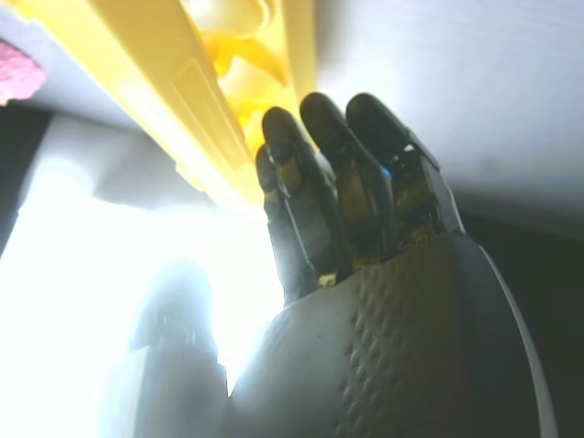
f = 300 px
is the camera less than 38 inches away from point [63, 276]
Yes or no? yes
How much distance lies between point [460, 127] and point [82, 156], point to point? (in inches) Just about 19.2 inches.
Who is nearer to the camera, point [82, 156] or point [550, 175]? The nearer one is point [550, 175].
